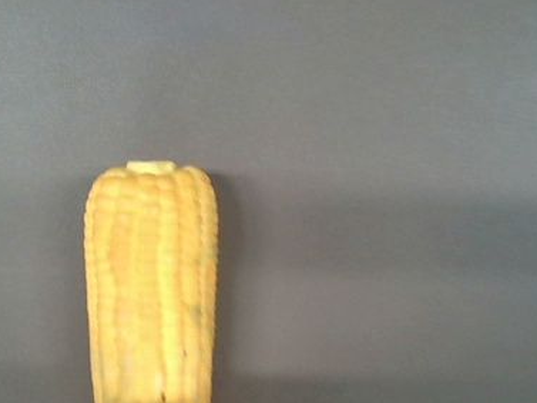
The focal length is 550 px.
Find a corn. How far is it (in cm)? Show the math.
Position in the image: (150, 210)
Endpoints: (90, 352), (211, 352)
Span in the image = 211 − 90 = 121 px
Actual span ≈ 4.6 cm
Depth = focal length × actual span / span in the image = 550 × 4.6 / 121 = 20.9 cm
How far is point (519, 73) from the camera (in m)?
0.215
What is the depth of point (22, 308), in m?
0.247
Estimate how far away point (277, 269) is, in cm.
23.8
